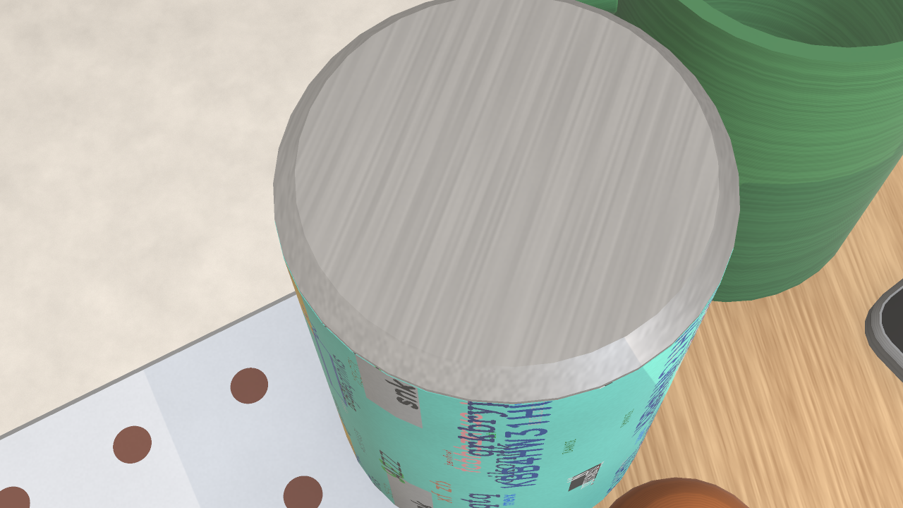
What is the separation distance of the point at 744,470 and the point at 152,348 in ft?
2.946

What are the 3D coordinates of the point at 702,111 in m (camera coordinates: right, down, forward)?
(0.040, -0.023, 0.183)

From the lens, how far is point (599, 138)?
0.181 meters

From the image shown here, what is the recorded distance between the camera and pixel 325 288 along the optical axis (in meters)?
0.172

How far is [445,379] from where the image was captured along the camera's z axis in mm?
167

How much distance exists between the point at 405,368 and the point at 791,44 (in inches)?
3.42

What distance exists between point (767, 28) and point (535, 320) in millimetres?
164

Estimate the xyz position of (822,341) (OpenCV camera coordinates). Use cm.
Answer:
(9.1, 2.2, 28.3)

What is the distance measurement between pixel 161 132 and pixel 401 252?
1.071 metres

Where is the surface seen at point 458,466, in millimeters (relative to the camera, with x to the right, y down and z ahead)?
(1, 37, 203)

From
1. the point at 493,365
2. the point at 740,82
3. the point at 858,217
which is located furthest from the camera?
the point at 858,217

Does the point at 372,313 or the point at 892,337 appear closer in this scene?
the point at 372,313

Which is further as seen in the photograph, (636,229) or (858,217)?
(858,217)

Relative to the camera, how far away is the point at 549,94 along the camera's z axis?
0.185 metres

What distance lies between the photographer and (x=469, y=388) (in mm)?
167

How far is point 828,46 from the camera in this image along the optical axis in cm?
19.4

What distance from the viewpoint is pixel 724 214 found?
0.580ft

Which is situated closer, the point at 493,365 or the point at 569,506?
the point at 493,365

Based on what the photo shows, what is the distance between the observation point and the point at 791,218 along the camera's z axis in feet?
0.808

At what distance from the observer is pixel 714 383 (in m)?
0.279

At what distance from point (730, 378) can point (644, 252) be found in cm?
11.7

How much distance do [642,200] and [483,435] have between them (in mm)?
45

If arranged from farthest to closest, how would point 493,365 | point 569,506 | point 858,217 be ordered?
1. point 858,217
2. point 569,506
3. point 493,365
